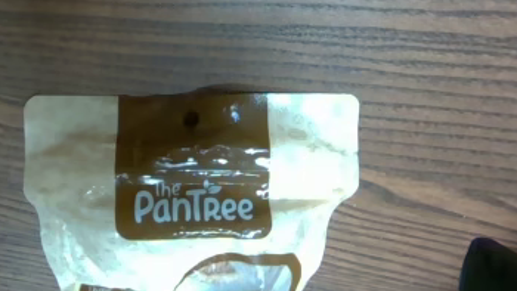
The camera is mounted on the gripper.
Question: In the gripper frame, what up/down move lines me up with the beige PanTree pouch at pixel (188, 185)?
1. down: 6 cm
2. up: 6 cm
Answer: 1

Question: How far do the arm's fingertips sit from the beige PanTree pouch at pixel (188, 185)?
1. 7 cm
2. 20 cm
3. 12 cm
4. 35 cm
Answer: 3

